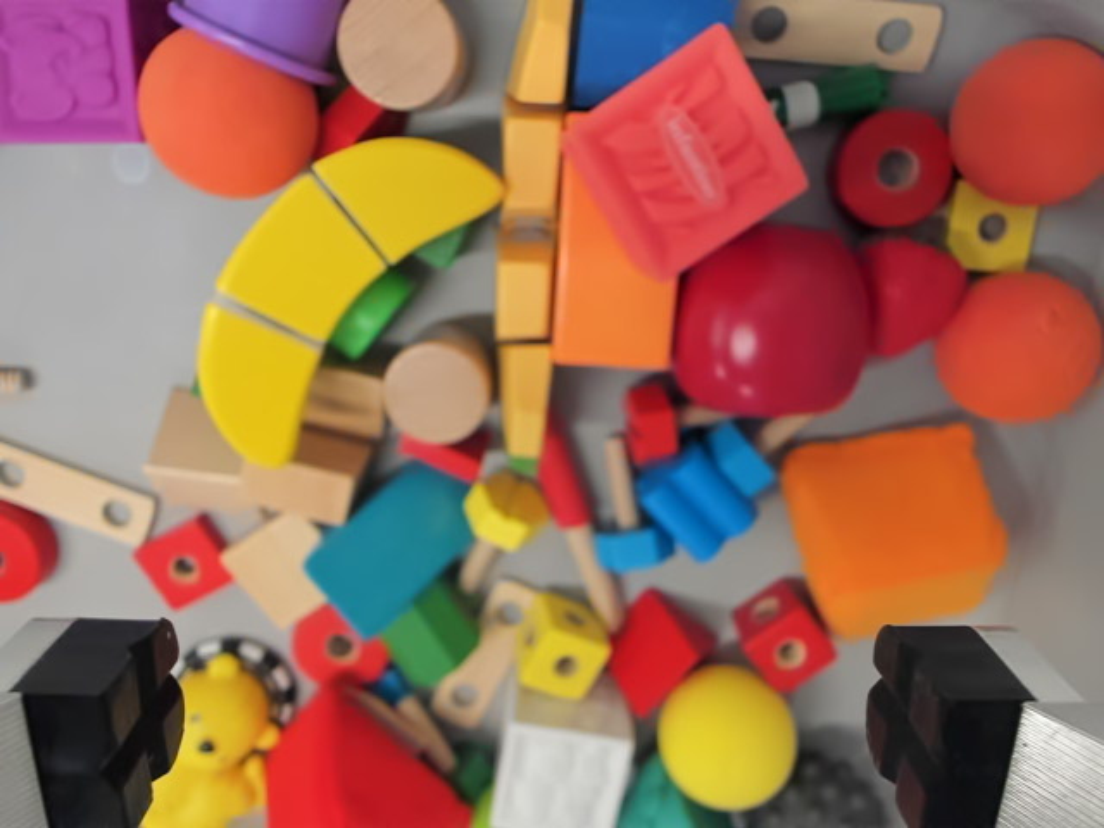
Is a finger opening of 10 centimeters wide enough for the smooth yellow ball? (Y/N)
Y
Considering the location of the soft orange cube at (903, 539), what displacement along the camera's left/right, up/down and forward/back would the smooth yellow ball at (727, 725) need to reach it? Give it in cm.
6.9 right; 8.5 up; 2.1 back
